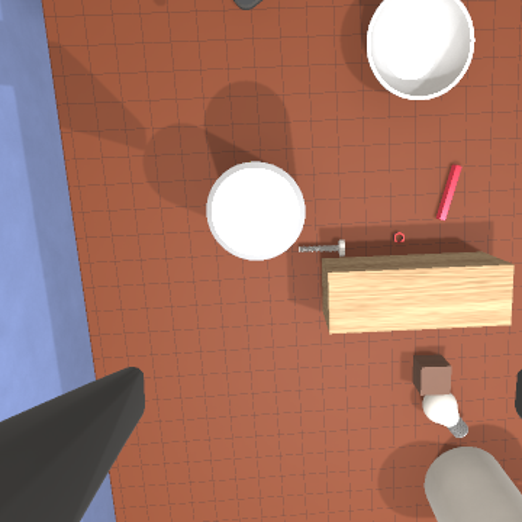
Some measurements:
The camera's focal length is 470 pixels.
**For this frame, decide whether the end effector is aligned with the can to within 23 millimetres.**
no

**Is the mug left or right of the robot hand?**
right

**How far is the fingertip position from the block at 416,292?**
about 264 millimetres

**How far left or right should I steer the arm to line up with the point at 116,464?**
192 millimetres left

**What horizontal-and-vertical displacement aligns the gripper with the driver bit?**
128 millimetres right, 52 millimetres up

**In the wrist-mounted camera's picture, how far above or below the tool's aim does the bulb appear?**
155 millimetres down

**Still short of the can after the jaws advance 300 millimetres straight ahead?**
no

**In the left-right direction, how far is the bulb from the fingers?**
130 millimetres right

